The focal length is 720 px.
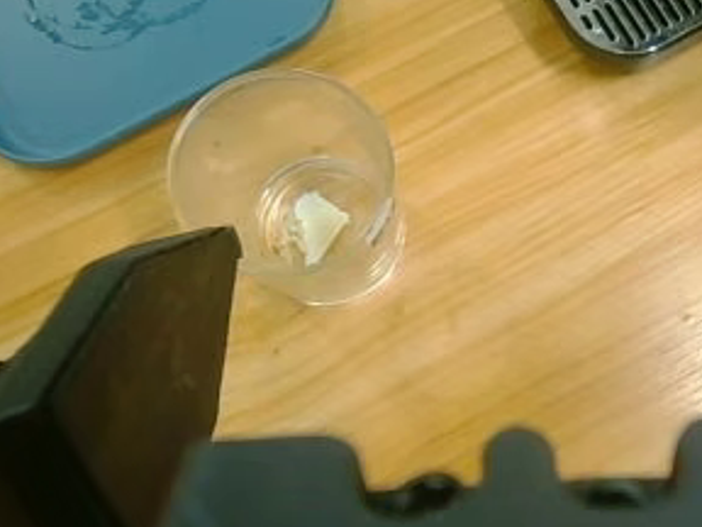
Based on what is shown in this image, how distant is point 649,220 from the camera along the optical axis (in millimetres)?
306

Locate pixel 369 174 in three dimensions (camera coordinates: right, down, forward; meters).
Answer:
(0.008, -0.039, 0.319)

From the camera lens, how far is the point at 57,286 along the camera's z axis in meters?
0.336

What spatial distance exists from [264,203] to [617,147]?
159 millimetres

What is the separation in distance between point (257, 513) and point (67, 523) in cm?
4.2

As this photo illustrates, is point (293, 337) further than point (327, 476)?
Yes

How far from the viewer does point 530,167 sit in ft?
1.046

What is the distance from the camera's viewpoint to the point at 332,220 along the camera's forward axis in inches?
12.66

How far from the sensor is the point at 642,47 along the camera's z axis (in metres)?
0.297

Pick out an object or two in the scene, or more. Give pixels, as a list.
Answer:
- empty glass (291, 181)

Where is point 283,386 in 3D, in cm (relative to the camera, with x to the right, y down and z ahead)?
(-2.7, 5.2, 31.5)

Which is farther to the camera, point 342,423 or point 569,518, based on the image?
point 342,423

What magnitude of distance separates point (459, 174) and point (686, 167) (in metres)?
0.104

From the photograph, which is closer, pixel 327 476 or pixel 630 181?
pixel 327 476

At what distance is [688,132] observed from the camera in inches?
12.26

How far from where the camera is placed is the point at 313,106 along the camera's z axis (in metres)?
0.308

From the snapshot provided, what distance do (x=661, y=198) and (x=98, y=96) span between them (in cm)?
25.5

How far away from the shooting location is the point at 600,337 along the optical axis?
29.9 centimetres
